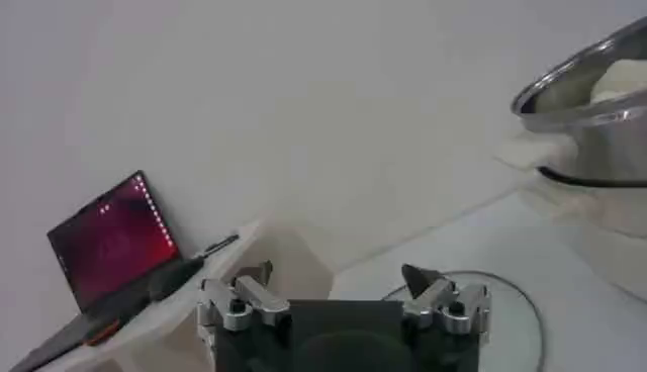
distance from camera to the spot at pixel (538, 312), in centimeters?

roughly 38.9 cm

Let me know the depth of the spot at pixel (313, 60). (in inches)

roughly 26.3 in

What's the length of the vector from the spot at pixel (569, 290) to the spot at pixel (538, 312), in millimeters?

roughly 46 mm

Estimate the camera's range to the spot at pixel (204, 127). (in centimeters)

roughly 76.3 cm

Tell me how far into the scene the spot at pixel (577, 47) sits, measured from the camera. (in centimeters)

roughly 56.6 cm

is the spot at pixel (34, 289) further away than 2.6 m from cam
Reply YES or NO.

NO

